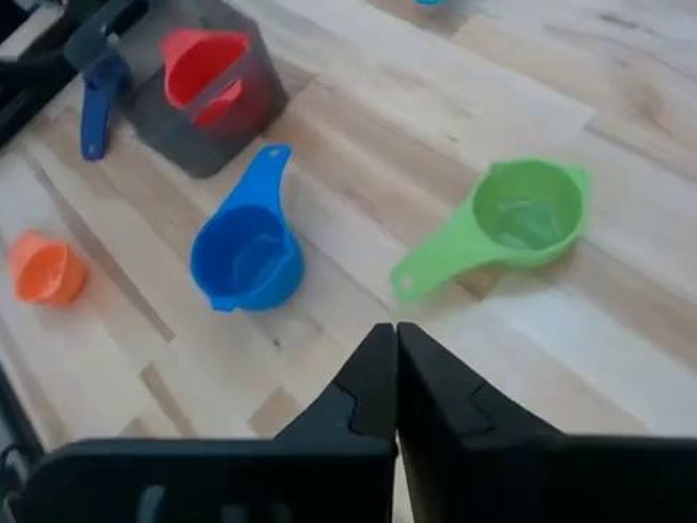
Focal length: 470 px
Operator: Scanning the photo from the right edge inward, does the blue cup at column 247, row 259 show up earlier than the green cup at column 519, row 220?
Robot: no
Operator: If a person looks straight into the lens, is the green cup at column 519, row 220 on their left side relative to the blue cup at column 247, row 259?
Robot: yes
